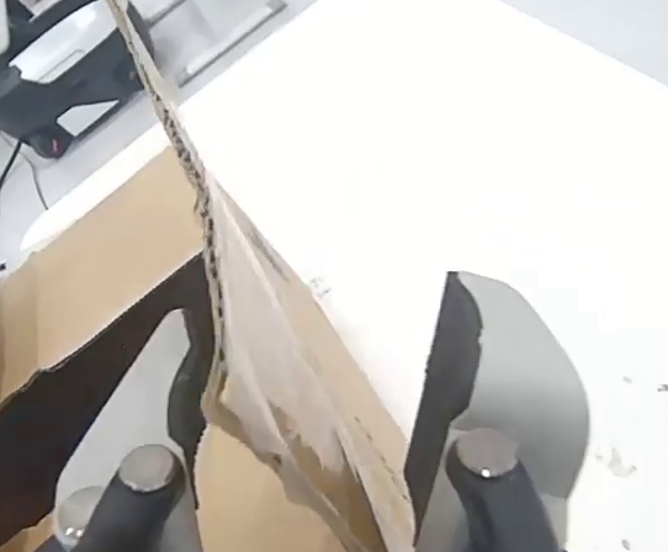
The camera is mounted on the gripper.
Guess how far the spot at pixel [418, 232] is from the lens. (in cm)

~44.9 cm

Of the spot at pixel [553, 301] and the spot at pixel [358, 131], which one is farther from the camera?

the spot at pixel [358, 131]

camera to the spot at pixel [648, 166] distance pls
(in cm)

~38.4 cm

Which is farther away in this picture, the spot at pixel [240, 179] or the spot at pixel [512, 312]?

the spot at pixel [240, 179]

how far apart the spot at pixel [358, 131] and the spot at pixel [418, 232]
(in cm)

~15.1 cm

